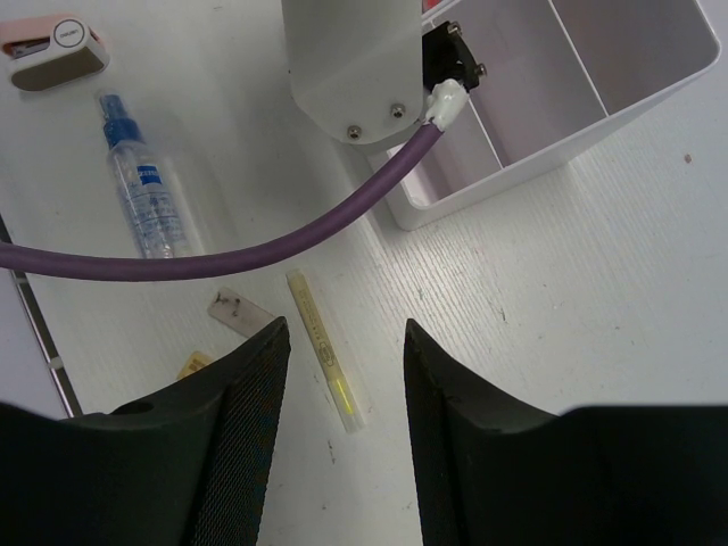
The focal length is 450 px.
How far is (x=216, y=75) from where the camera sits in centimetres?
32.8

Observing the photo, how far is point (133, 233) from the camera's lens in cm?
29.1

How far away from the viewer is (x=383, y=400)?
312 millimetres

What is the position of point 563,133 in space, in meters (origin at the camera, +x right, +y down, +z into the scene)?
(0.113, -0.083, 0.251)

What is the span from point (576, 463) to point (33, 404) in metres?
0.367

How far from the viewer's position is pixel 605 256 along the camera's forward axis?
326 millimetres

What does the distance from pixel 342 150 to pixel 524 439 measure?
30.5cm

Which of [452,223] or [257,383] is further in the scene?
[452,223]

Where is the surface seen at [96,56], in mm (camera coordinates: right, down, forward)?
(-191, -159, 313)

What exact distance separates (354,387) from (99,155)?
248 millimetres

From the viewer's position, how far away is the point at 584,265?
325 millimetres

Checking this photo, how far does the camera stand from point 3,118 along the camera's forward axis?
1.050ft

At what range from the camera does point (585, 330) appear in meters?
0.321

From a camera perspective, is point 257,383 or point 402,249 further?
point 402,249

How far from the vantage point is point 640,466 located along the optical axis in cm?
3.2

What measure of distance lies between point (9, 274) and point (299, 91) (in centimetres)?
28.5

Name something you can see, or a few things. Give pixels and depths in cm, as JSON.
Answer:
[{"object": "yellow stick", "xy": [324, 354], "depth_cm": 30.5}]

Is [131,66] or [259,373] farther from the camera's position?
[131,66]
